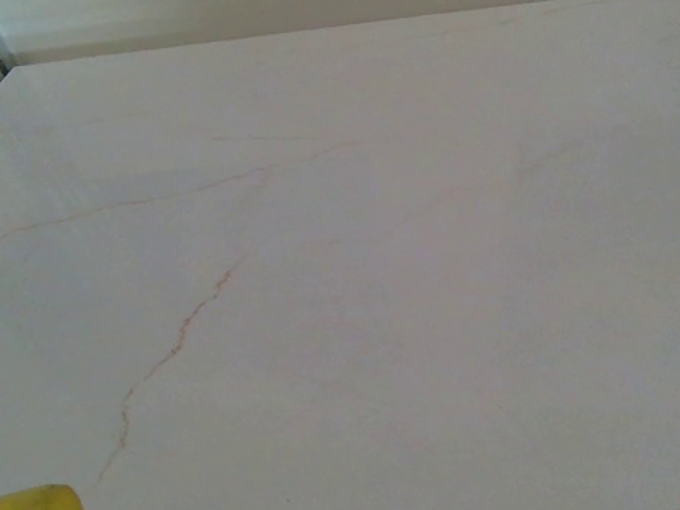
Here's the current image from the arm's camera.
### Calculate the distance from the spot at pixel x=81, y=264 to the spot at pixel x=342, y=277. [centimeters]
11.9 centimeters

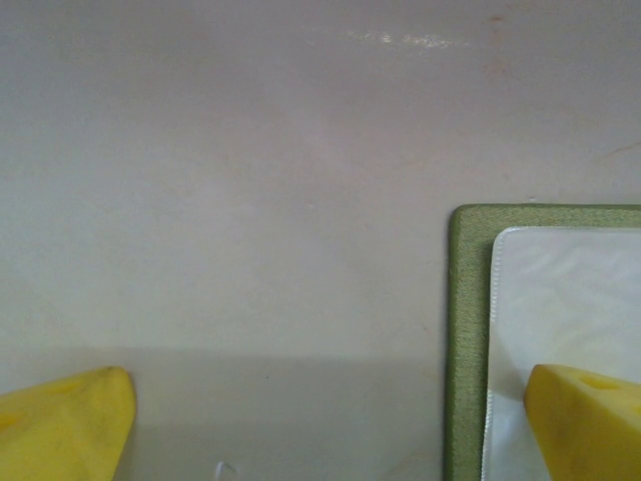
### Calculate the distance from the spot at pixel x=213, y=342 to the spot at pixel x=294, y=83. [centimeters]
6.5 centimeters

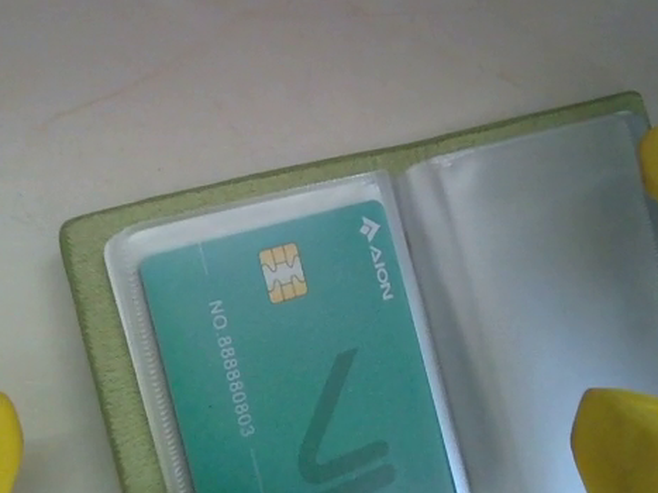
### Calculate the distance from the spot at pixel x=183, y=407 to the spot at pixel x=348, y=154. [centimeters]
7.0 centimeters

